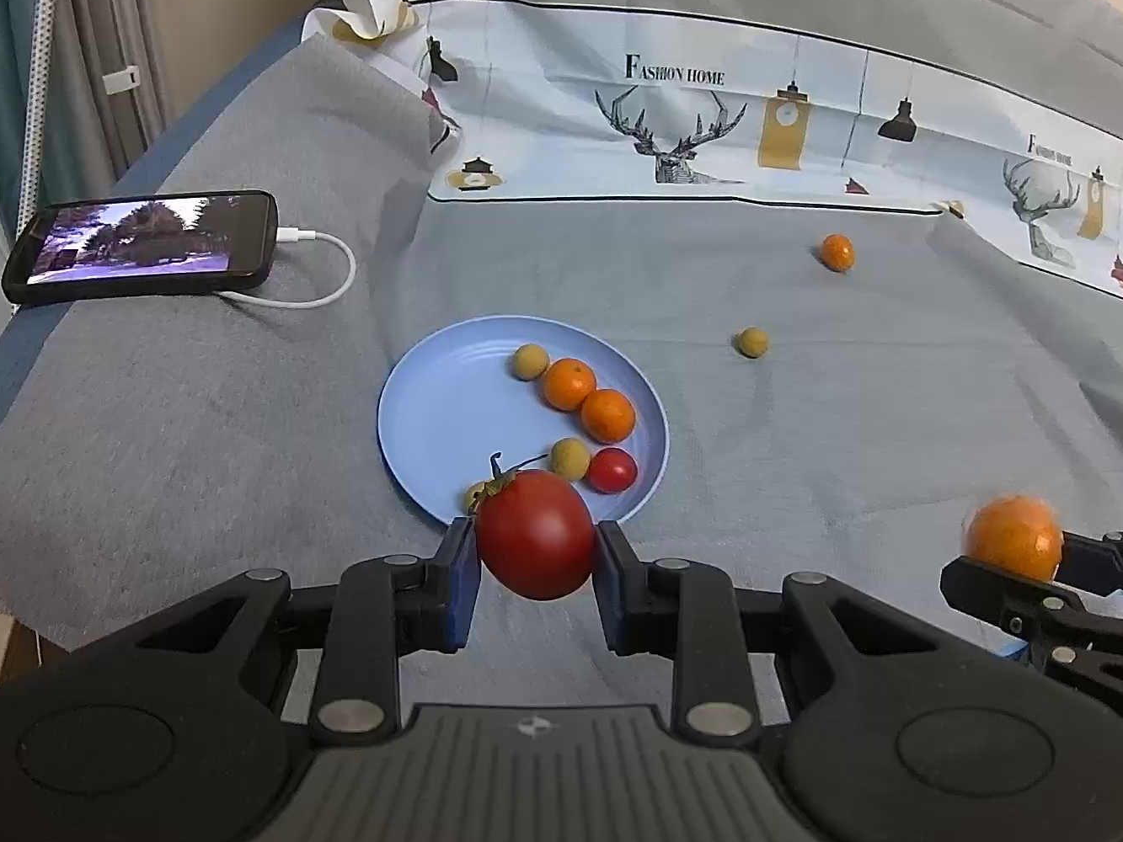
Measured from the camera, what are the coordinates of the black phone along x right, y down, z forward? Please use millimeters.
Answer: [-181, -75, 292]
